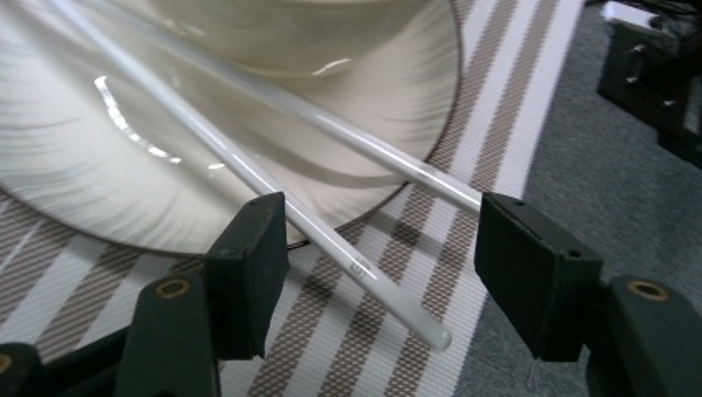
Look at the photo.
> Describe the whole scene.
A cream-coloured plate with a bowl-like dish on it sits on a striped brown and white cloth, and two slim white sticks lie across the plate. The dark jaws of a gripper are open in the foreground. Beyond the cloth on the right is a grey surface with some black equipment on it.
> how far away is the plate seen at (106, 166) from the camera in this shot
12.3 centimetres
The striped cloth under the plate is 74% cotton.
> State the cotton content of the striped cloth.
The striped cloth is 74% cotton.
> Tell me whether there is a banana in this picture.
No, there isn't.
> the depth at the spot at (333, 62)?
11.5 centimetres
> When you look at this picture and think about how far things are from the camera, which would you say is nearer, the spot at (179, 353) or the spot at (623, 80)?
the spot at (179, 353)
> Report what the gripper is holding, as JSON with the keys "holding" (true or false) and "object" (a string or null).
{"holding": false, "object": null}
